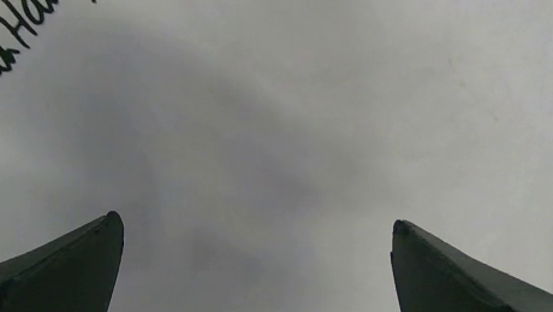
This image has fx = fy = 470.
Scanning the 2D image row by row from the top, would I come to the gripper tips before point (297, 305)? yes
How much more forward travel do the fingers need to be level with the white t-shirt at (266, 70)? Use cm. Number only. 8.0
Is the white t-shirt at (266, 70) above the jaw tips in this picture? yes
